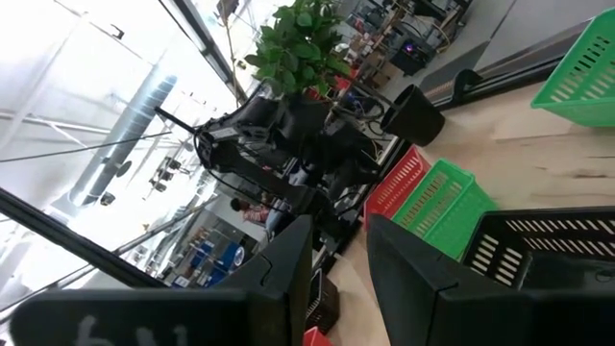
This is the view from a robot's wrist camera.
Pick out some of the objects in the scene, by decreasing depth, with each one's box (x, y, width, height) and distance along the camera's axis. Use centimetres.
cardboard box: [371, 62, 30, 26]; 381.2 cm
cardboard box: [365, 51, 19, 16]; 377.0 cm
cardboard box: [349, 35, 15, 18]; 373.6 cm
silver ventilation duct: [67, 65, 110, 142]; 311.2 cm
black pot: [381, 85, 64, 61]; 64.6 cm
green leafy plant: [245, 0, 105, 95]; 56.8 cm
red plastic basket: [363, 146, 67, 84]; 55.6 cm
black plastic basket: [306, 269, 34, 65]; 54.5 cm
green plastic basket: [392, 160, 105, 100]; 43.5 cm
green plastic basket: [531, 9, 84, 118]; 31.4 cm
black plastic basket: [462, 207, 153, 82]; 25.3 cm

